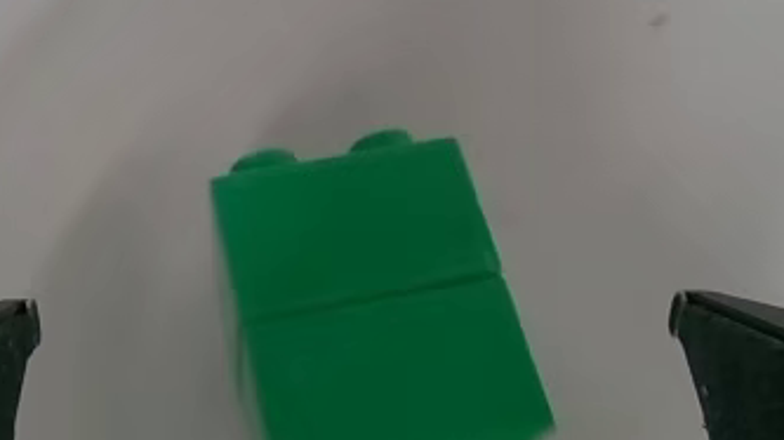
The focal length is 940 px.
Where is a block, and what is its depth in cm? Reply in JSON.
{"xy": [375, 325], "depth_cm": 10.7}
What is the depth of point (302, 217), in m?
0.112
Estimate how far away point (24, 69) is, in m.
0.152
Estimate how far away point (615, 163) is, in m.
0.150
